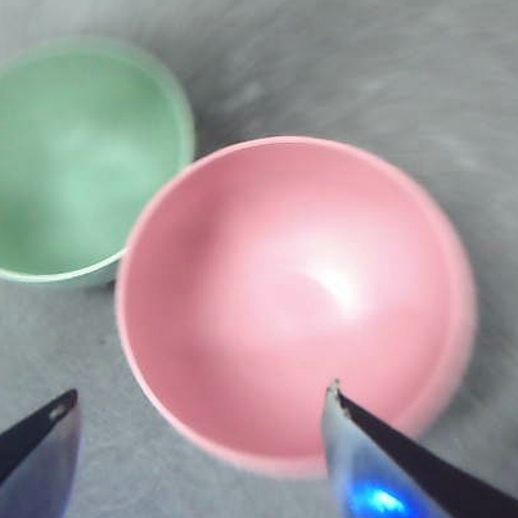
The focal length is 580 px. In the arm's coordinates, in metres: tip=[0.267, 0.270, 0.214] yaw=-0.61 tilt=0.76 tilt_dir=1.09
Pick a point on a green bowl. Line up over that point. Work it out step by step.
Green bowl: pixel (57, 147)
Where the gripper would land: (233, 458)
Error right in the image ≈ -0.120 m
Error up in the image ≈ 0.208 m
Image right, in the arm's axes = (cos(yaw), sin(yaw)) = (cos(-0.61), sin(-0.61)) = (0.820, -0.573)
Image up, in the arm's axes = (-sin(yaw), cos(yaw)) = (0.573, 0.820)
Move = error right * image right + error up * image up = -0.120 * (0.820, -0.573) + 0.208 * (0.573, 0.820) = (0.021, 0.239) m
New position = tip + move = (0.267, 0.270) + (0.021, 0.239) = (0.288, 0.509) m
Distance to move = sqrt(0.021^2 + 0.239^2) = 0.240 m
Lined up already (within 0.02 m)? 0.240 >= 0.02, so no
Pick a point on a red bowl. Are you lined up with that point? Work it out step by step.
Red bowl: pixel (291, 265)
Where the gripper would land: (233, 458)
Error right in the image ≈ 0.031 m
Error up in the image ≈ 0.113 m
Image right, in the arm's axes = (cos(yaw), sin(yaw)) = (cos(-0.61), sin(-0.61)) = (0.820, -0.573)
Image up, in the arm's axes = (-sin(yaw), cos(yaw)) = (0.573, 0.820)
Move = error right * image right + error up * image up = 0.031 * (0.820, -0.573) + 0.113 * (0.573, 0.820) = (0.090, 0.075) m
New position = tip + move = (0.267, 0.270) + (0.090, 0.075) = (0.357, 0.345) m
Distance to move = sqrt(0.090^2 + 0.075^2) = 0.117 m
Lined up (within 0.02 m)? 0.117 >= 0.02, so no
